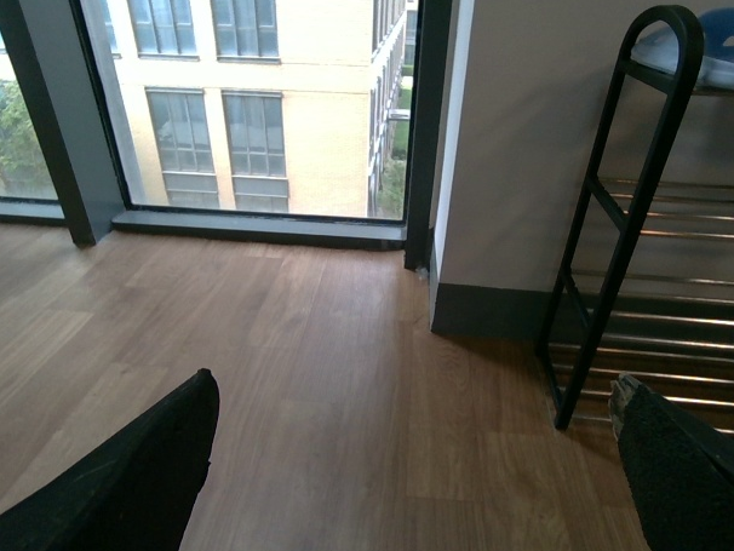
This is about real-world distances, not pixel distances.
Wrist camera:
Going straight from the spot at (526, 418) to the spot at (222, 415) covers 47 centimeters.
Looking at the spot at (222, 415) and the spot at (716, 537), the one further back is the spot at (222, 415).
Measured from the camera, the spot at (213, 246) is 124 centimeters away.
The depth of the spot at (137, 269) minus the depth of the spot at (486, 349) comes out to 26 centimeters.
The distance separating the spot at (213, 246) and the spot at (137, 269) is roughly 19 centimeters.
